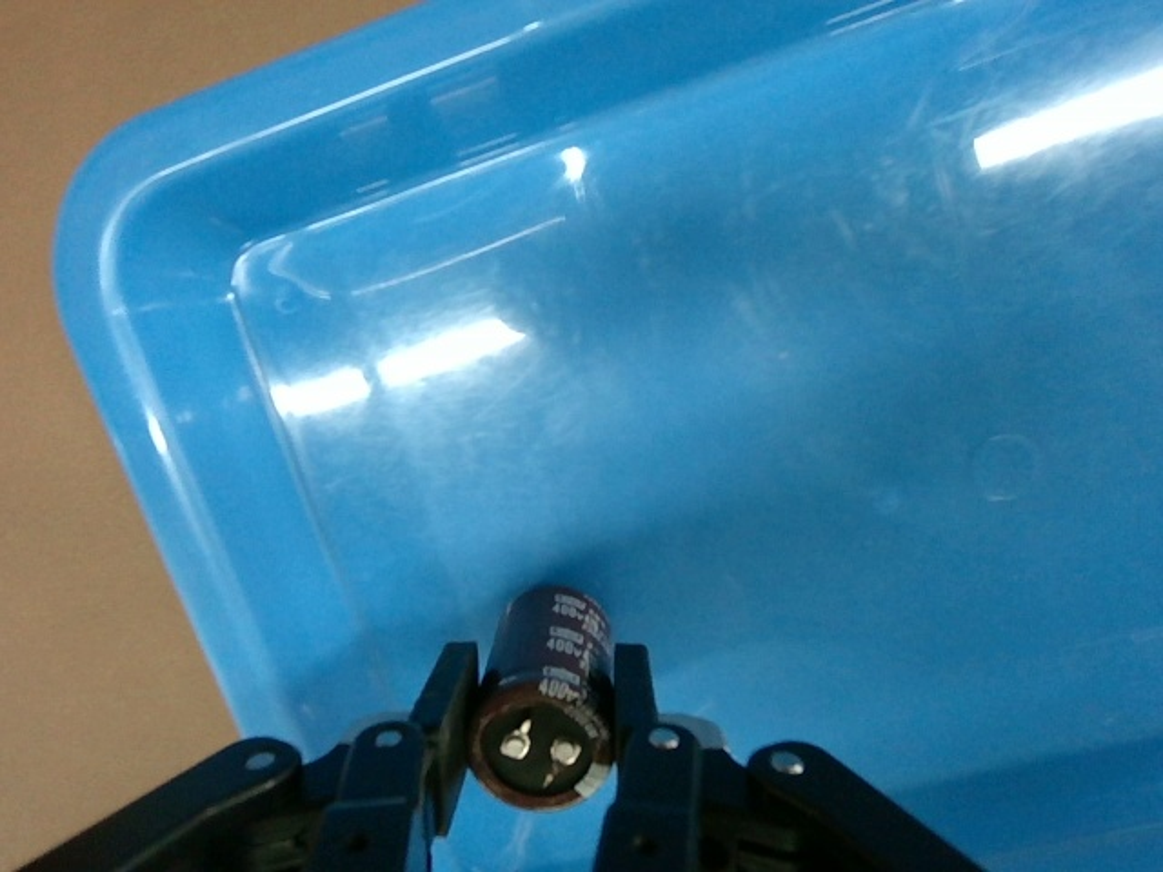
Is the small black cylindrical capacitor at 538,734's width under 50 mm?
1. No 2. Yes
2
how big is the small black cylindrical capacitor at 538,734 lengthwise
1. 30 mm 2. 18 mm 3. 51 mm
3
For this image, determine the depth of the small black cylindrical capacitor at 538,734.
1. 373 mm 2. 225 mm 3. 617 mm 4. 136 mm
4
